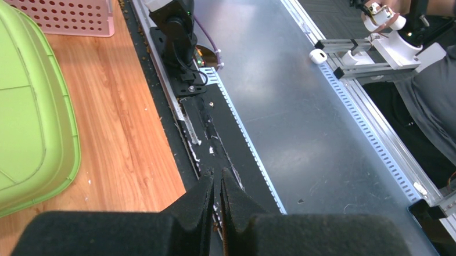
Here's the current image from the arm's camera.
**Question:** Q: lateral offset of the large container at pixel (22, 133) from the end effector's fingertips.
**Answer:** left 7.4 in

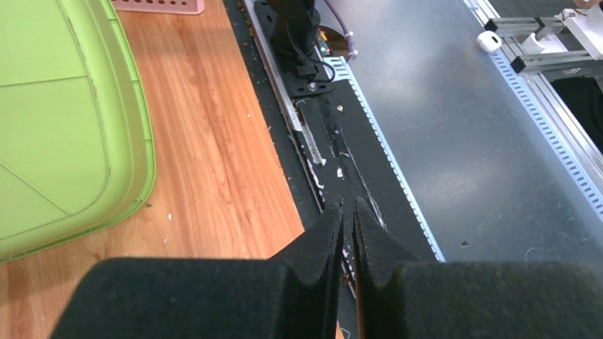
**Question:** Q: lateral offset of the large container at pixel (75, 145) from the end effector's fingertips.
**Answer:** left 6.9 in

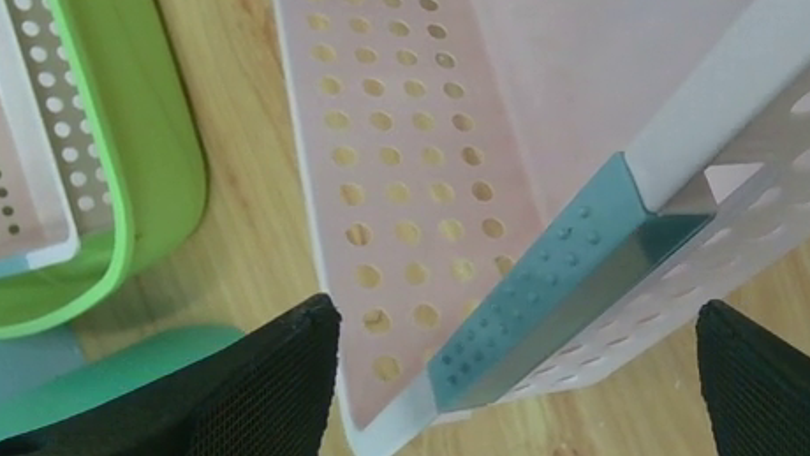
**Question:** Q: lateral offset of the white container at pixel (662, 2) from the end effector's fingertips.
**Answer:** right 1.6 in

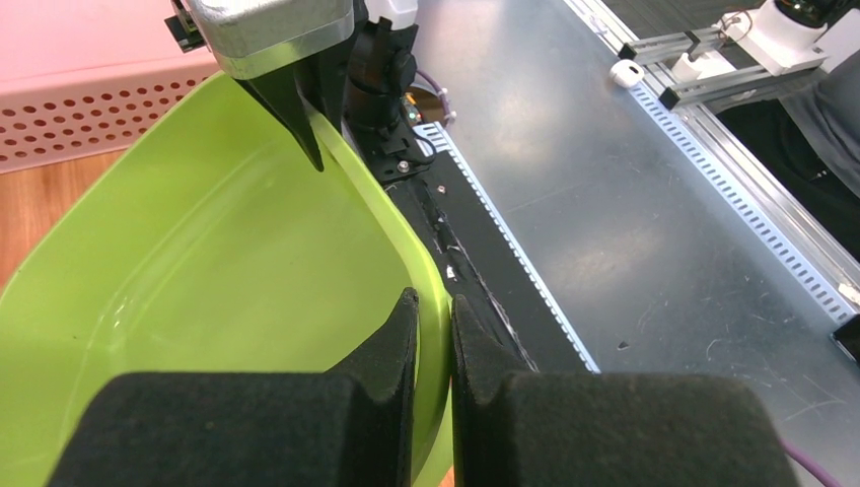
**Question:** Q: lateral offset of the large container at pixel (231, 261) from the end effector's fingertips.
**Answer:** left 4.4 in

